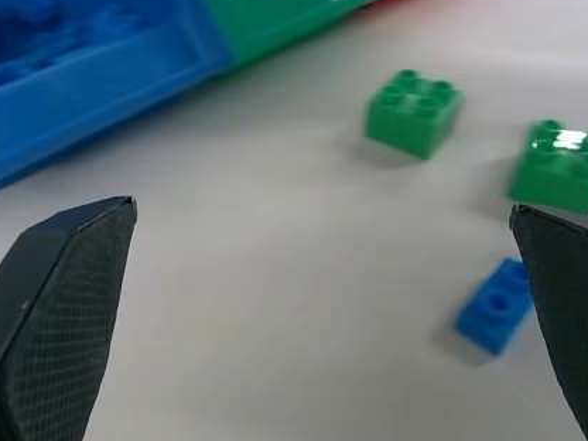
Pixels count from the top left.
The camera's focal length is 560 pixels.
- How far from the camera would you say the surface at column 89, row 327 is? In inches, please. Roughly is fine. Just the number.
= 3
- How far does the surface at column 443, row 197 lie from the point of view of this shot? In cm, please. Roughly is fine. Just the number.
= 22
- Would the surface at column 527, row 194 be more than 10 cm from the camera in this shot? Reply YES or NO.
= YES
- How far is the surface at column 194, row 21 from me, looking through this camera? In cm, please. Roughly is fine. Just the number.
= 23
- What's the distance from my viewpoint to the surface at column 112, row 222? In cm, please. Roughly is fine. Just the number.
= 9
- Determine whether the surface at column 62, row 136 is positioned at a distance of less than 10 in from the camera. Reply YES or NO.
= YES
